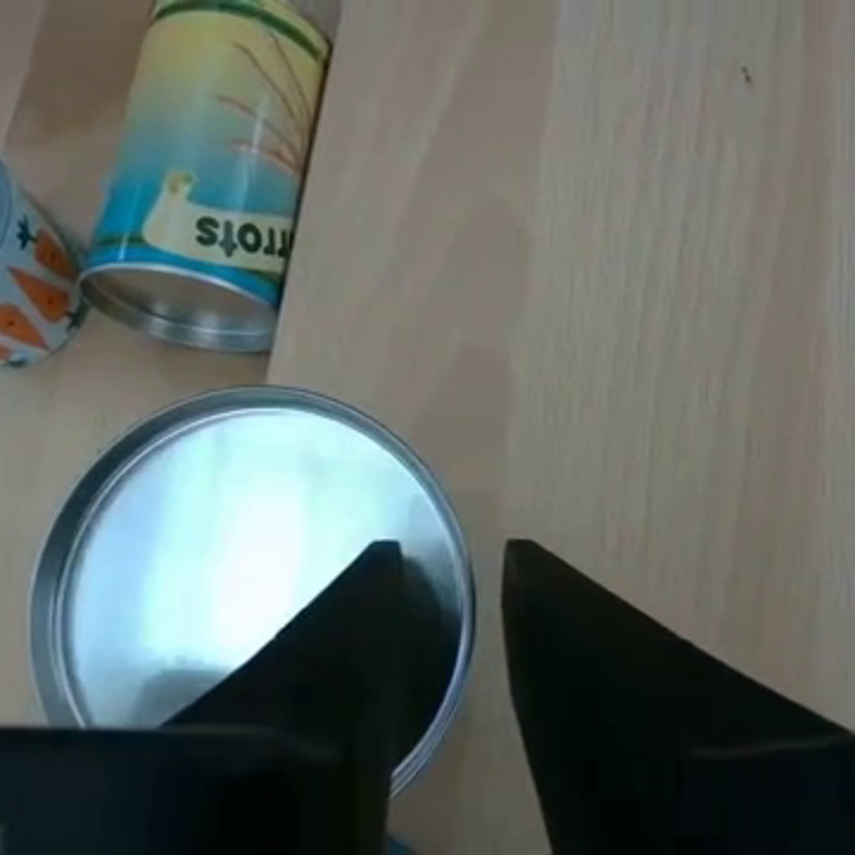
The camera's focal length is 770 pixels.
The fingertips would draw even with the silver-topped can at x=233, y=571 after a forward move of 8 millimetres.
The in-plane displacement between the gripper axis and the silver-topped can at x=233, y=571 amounts to 32 millimetres left and 5 millimetres down.
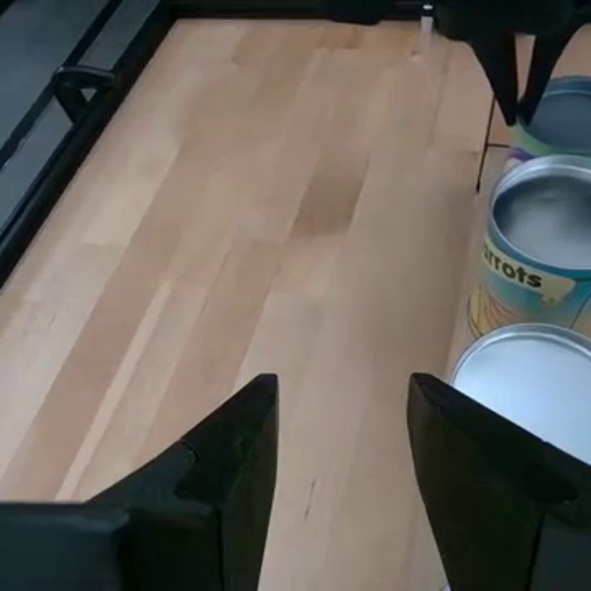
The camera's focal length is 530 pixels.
The fingertips would draw even with the silver-topped can at x=567, y=215 after a forward move of 148 millimetres.
The in-plane displacement between the gripper axis and the silver-topped can at x=567, y=215 amounts to 117 millimetres right and 9 millimetres up.
